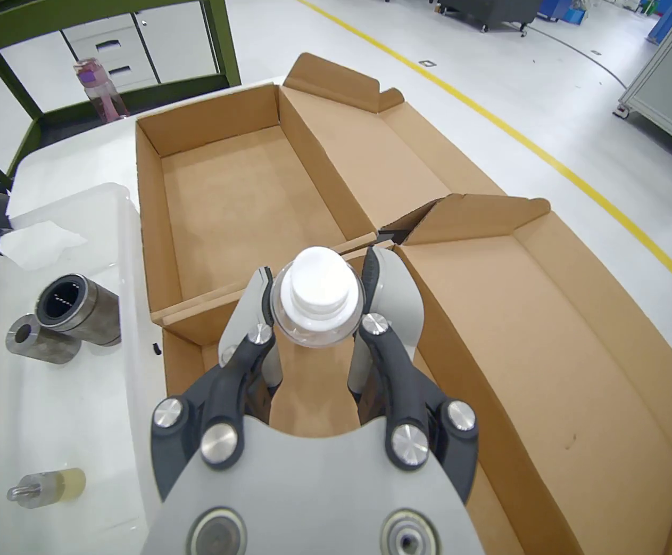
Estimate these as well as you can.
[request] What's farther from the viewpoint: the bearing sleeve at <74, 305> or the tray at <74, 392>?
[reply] The tray.
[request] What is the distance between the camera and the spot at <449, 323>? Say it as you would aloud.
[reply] Two hundred five millimetres.
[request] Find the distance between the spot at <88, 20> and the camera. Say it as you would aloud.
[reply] Three hundred ninety-one millimetres.
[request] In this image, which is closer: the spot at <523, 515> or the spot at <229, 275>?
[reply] The spot at <523, 515>.
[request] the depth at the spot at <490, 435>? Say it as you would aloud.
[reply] One hundred ninety-five millimetres.
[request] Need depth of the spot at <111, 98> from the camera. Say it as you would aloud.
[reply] Six hundred twelve millimetres.
